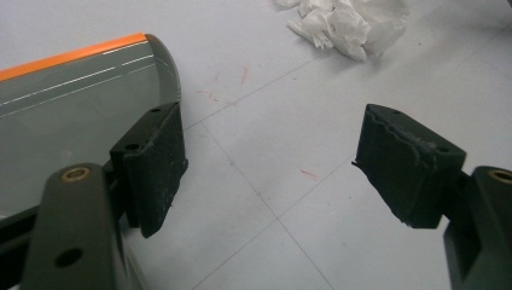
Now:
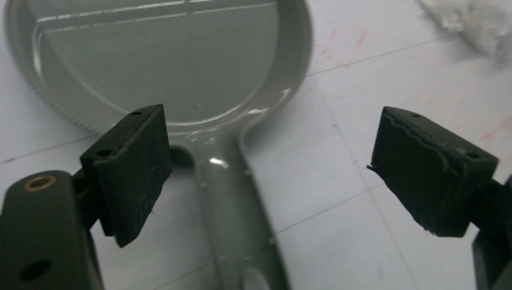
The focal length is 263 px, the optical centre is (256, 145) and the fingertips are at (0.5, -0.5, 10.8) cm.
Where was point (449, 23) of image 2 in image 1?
[321, 43]
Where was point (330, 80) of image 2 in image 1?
[220, 121]
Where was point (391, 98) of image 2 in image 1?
[284, 121]
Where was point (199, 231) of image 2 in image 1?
out of view
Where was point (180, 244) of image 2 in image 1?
out of view
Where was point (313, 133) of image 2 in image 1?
[210, 178]
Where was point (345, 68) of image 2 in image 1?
[234, 106]
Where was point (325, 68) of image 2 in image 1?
[213, 111]
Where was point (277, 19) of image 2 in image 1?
[158, 78]
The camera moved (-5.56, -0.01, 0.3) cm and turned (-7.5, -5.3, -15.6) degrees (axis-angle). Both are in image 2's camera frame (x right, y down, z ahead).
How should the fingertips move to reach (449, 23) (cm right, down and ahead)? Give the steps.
Same point in image 1: (321, 43)
Lens distortion: small
Without the rotation = (321, 43) rotated by (7.5, 5.3, 15.6) degrees = (385, 25)
Shift in x = 385 - 449 = -64 px
Pixels from centre = 385 - 256 = 129 px
Depth = (focal length * move right - pixels from centre * move ahead) / shift = (263 * (-5.56) - 129 * 0.3) / (-64) = (-1462.28 - 38.7) / (-64) = -1500.98 / (-64) = 23.5 cm
Right of the camera ≈ 17.5 cm
Down from the camera ≈ -11.0 cm
Offset = (right, down, depth) - fingertips = (17.5, -11.0, 23.5) - (0.5, -0.5, 10.8) = (17.0, -10.5, 12.7) cm
Would the fingertips close on that exact spot? no
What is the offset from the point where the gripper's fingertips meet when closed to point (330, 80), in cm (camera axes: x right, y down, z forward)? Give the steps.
Same point in image 1: (220, 121)
Lens distortion: small
Without the rotation = (220, 121) rotated by (7.5, 5.3, 15.6) degrees = (256, 81)
Shift in x = 256 - 330 = -74 px
Pixels from centre = 256 - 256 = 0 px
Depth = (focal length * move right - pixels from centre * move ahead) / shift = (263 * (-5.56) - 0 * 0.3) / (-74) = (-1462.28 - 0) / (-74) = -1462.28 / (-74) = 19.8 cm
Right of the camera = (x - centre x) * depth / focal length = (330 - 256) * 19.8 / 263 = 5.6 cm
Down from the camera = (y - centre y) * depth / focal length = (80 - 145) * 19.8 / 263 = -4.9 cm
Offset = (right, down, depth) - fingertips = (5.6, -4.9, 19.8) - (0.5, -0.5, 10.8) = (5.1, -4.4, 9.0) cm
Would the fingertips close on that exact spot? no
